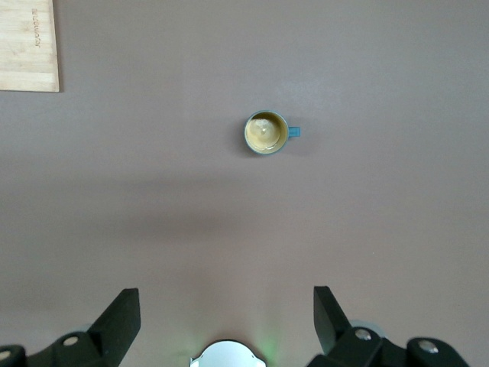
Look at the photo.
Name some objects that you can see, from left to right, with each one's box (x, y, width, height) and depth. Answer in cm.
- wooden board: [0, 0, 59, 92]; 59.6 cm
- blue mug: [244, 110, 56, 44]; 62.9 cm

